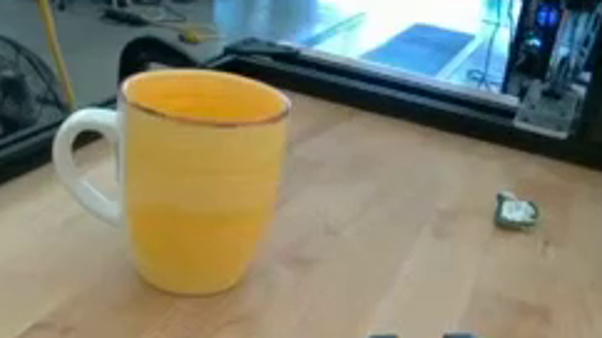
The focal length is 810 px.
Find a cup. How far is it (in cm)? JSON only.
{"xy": [195, 125], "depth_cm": 37.7}
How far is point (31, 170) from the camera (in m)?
0.54
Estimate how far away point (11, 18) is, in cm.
416.6
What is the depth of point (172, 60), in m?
0.74
